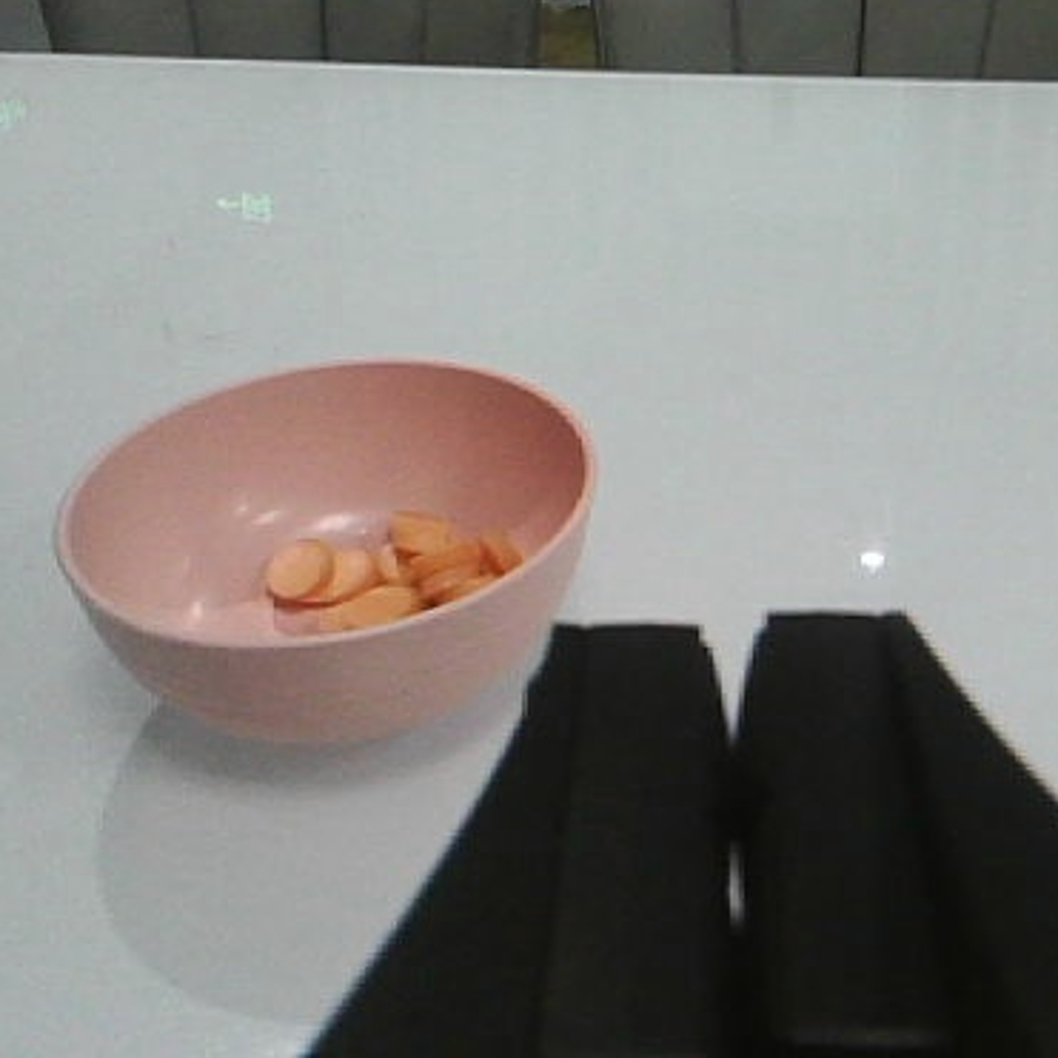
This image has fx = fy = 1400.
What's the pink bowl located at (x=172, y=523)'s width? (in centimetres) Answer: 12.3 centimetres.
